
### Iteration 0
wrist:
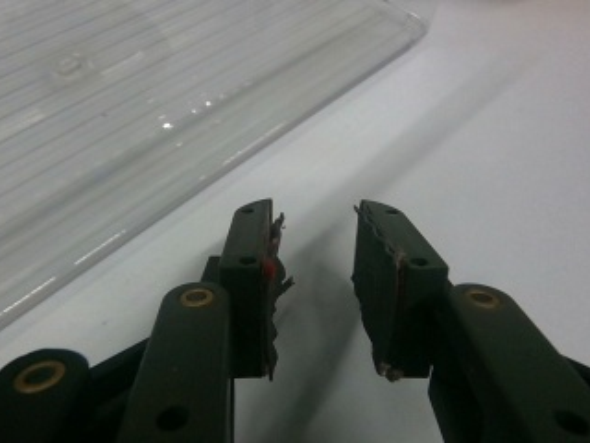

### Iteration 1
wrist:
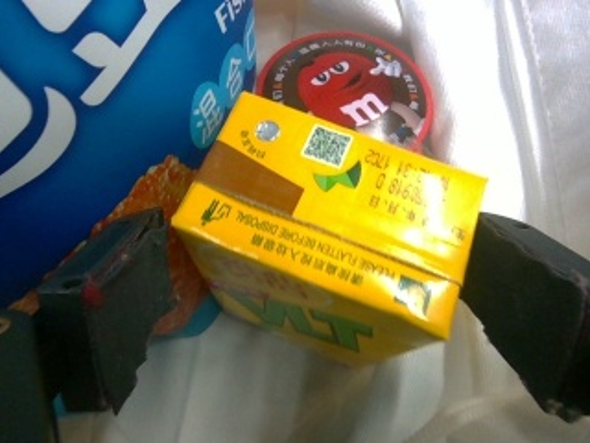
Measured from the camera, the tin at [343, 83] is 14 cm away.
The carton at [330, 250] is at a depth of 9 cm.
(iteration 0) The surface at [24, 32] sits 16 cm from the camera.
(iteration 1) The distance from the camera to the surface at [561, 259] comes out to 7 cm.
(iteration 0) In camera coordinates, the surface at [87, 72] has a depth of 15 cm.
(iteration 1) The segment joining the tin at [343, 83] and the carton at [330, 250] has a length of 8 cm.
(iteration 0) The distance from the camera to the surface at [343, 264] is 12 cm.
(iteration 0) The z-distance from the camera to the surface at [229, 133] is 14 cm.
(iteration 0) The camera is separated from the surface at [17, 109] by 14 cm.
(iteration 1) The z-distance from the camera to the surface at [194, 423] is 16 cm.
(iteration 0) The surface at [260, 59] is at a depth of 17 cm.
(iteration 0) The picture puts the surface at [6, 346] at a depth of 10 cm.
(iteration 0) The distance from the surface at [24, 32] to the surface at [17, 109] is 4 cm.
